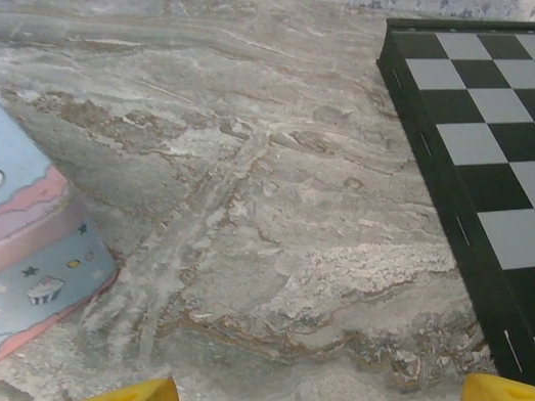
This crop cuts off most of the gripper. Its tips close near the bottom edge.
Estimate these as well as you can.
Need the left-right offset of the tin seen at (35,261) wrt the fingertips. In mm, please. Answer: 131mm left
Measured only along the gripper's pointing direction, how far away from the fingertips is the tin seen at (35,261) (mm)? Answer: 93mm
